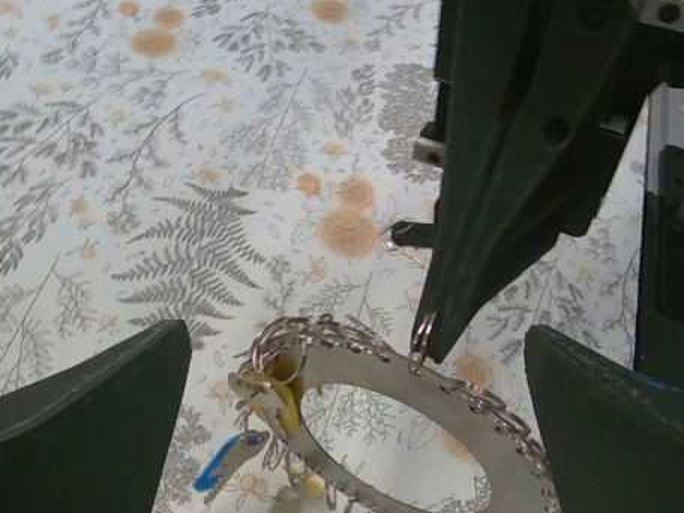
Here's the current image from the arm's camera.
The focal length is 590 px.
Depth comparison of the surface at (x=444, y=188) and the surface at (x=606, y=2): the farther is the surface at (x=444, y=188).
The distance from the camera to the surface at (x=24, y=356) is 37.1 centimetres.
The surface at (x=359, y=278) appears at a camera distance of 43.7 centimetres.
The camera is separated from the surface at (x=249, y=474) by 35.0 centimetres.
